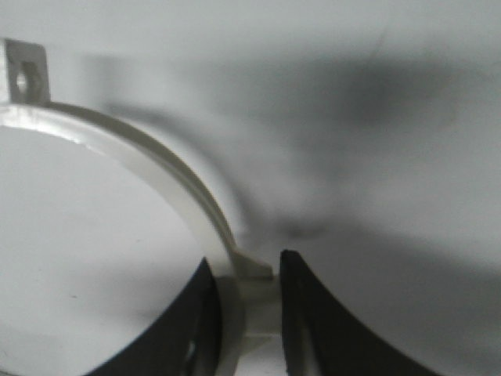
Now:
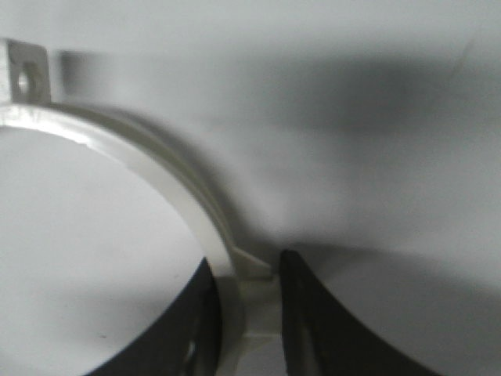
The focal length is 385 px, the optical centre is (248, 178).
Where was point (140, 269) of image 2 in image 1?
[102, 235]
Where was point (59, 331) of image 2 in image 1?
[31, 293]
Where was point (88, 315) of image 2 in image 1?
[56, 277]
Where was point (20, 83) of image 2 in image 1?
moved
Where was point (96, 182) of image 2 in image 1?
[60, 158]
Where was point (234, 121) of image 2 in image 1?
[181, 103]
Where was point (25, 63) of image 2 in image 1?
moved
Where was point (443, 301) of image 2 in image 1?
[366, 259]
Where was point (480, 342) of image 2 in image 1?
[400, 295]
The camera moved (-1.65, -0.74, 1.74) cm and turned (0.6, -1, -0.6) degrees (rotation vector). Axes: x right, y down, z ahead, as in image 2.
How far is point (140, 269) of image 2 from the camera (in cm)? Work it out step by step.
Same point in image 1: (102, 235)
Lens distortion: small
With the camera's turn undone = (102, 235) rotated by (-0.6, 1, 0.6) degrees = (109, 237)
Disparity in y = 237 − 269 = -32 px
Pixels from centre = 237 − 178 = 59 px
Depth = (focal length × move down − pixels from centre × move ahead) / disparity = (385 × (-0.74) − 59 × 1.74) / (-32) = (-284.9 − 102.66) / (-32) = -387.56 / (-32) = 12.1 cm
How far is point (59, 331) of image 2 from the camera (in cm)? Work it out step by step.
Same point in image 1: (31, 293)
Lens distortion: small
With the camera's turn undone = (31, 293) rotated by (-0.6, 1, 0.6) degrees = (38, 294)
Disparity in y = 294 − 331 = -37 px
Pixels from centre = 294 − 178 = 116 px
Depth = (focal length × move down − pixels from centre × move ahead) / disparity = (385 × (-0.74) − 116 × 1.74) / (-37) = (-284.9 − 201.84) / (-37) = -486.74 / (-37) = 13.2 cm
